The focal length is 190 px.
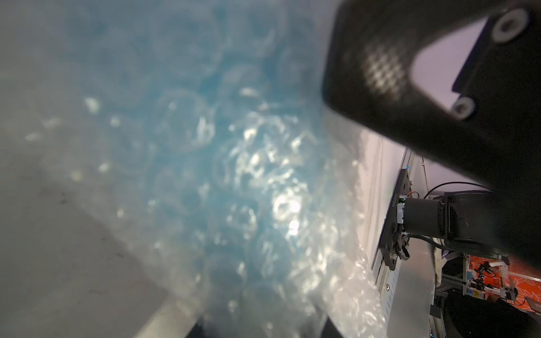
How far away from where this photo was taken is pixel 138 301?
85 mm

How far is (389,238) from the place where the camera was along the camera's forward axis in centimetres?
32.2

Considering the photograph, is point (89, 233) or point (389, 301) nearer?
point (89, 233)

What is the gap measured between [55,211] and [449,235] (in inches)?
17.37

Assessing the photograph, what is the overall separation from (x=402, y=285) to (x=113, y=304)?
19.65 inches

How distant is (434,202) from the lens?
1.072ft

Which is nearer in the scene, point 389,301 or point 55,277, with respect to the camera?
point 55,277

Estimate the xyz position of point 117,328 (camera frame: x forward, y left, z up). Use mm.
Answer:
(80, 64, -65)

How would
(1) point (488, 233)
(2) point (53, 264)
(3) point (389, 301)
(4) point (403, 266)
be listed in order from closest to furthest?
(2) point (53, 264) < (1) point (488, 233) < (3) point (389, 301) < (4) point (403, 266)

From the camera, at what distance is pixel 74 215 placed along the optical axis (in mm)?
72

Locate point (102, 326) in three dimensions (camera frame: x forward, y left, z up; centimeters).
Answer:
(7.7, 6.7, -6.1)

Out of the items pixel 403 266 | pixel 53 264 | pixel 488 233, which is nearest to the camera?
pixel 53 264

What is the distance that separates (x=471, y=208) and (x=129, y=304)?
1.384 feet

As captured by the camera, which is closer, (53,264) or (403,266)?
(53,264)

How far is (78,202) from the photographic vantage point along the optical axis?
0.240 ft

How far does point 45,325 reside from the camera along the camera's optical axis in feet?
0.219

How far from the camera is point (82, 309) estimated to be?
0.073 metres

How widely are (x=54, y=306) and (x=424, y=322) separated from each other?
796 millimetres

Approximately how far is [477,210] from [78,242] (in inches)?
17.33

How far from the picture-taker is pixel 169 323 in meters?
0.094

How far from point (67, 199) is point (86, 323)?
0.046 m

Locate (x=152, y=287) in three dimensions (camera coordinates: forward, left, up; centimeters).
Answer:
(8.9, 5.5, -5.4)

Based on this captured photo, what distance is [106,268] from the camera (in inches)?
3.07
